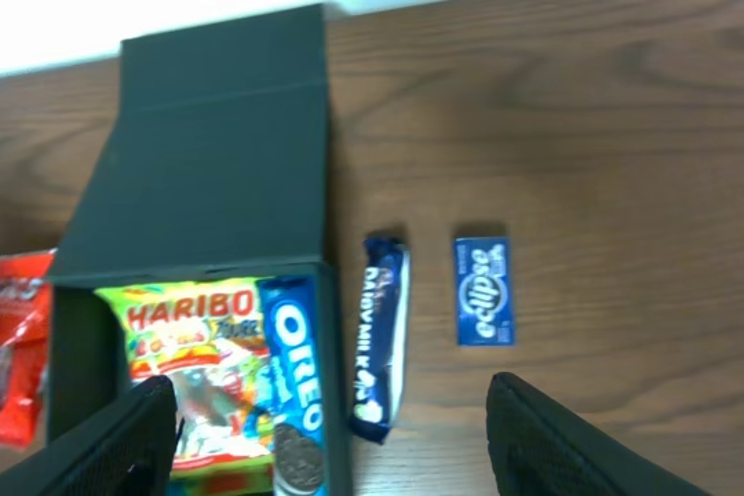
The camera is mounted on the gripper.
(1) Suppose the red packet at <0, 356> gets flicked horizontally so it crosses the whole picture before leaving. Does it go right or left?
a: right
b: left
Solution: a
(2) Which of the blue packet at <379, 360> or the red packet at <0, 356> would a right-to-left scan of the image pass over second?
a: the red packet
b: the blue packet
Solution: a
